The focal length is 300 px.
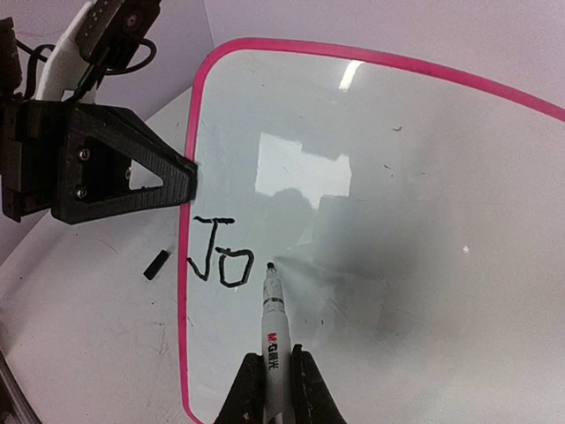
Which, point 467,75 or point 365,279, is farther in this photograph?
point 365,279

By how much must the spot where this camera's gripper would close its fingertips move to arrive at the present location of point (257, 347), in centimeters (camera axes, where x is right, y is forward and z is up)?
(-1.3, 7.6, -2.9)

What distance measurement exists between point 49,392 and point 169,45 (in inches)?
27.81

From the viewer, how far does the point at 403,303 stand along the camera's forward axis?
13.8cm

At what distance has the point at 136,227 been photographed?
1.349ft

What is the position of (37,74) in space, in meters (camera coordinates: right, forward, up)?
(-0.140, 0.127, 0.082)

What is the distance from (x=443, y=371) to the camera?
14.2 cm

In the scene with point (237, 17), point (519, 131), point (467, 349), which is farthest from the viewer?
point (237, 17)

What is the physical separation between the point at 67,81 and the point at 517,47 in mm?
565

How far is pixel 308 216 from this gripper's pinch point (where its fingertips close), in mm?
69

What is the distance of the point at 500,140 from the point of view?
0.343ft

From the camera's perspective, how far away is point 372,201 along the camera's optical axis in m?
0.129

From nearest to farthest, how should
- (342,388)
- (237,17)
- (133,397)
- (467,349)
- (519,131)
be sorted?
(519,131) < (467,349) < (342,388) < (133,397) < (237,17)

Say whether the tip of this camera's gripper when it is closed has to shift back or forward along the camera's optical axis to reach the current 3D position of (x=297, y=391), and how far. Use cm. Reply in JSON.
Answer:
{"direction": "back", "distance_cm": 2.5}

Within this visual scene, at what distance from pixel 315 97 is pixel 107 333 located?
34.8 centimetres

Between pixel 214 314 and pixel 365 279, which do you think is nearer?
pixel 365 279

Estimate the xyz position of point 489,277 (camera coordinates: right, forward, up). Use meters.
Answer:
(0.105, 0.123, -0.032)

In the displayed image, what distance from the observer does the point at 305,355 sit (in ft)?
0.274

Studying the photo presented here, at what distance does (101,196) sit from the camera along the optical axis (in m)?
0.151

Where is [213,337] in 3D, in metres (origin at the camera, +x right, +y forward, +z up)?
(-0.039, 0.178, -0.078)

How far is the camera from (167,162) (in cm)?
14.1

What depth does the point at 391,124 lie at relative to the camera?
0.117 m

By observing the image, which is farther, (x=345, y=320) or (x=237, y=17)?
(x=237, y=17)

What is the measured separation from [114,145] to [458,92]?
6.34 inches

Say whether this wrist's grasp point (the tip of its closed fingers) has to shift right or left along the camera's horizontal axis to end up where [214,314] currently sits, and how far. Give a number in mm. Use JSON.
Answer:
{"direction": "left", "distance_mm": 38}

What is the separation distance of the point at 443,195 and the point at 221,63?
0.384 feet

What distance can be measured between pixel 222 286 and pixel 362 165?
9.8 centimetres
